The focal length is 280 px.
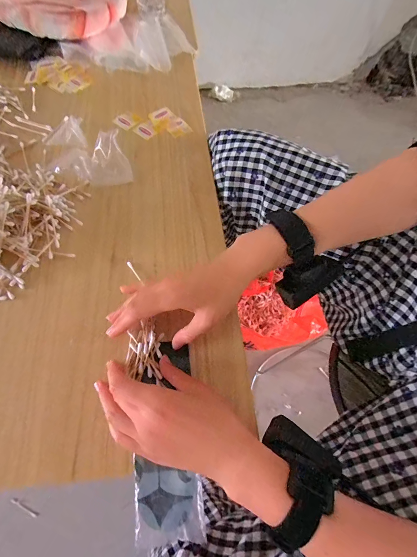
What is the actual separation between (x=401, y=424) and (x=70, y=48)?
2.743ft

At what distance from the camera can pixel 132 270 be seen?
0.368 meters

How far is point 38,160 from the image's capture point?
45.4 centimetres

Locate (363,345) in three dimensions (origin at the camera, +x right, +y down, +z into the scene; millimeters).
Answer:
(219, 98, 420)

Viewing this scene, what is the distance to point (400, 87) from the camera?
1864 mm

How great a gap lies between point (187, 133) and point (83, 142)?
17.7 cm

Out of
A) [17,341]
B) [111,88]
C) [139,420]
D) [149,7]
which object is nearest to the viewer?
[139,420]

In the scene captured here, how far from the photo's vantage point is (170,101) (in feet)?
1.823

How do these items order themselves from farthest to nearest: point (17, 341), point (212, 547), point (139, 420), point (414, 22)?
point (414, 22), point (17, 341), point (212, 547), point (139, 420)

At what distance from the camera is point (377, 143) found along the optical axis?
5.954 feet

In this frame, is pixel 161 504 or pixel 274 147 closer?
pixel 161 504

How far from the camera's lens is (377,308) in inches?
15.37

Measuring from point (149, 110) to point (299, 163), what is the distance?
0.314m

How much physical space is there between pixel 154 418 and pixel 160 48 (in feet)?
2.391

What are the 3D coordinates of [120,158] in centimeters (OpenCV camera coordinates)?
(-14.2, -18.7, 45.4)

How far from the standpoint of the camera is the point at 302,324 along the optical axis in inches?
26.91

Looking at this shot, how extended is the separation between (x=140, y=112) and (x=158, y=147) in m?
0.107

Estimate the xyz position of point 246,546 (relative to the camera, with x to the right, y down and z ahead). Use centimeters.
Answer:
(3.4, 24.9, 25.0)

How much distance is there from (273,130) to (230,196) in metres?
1.513

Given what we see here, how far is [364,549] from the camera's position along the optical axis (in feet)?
0.674

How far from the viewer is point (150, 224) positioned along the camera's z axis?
41.5 centimetres

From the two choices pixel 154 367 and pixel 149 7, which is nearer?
pixel 154 367

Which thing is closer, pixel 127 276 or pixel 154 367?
pixel 154 367
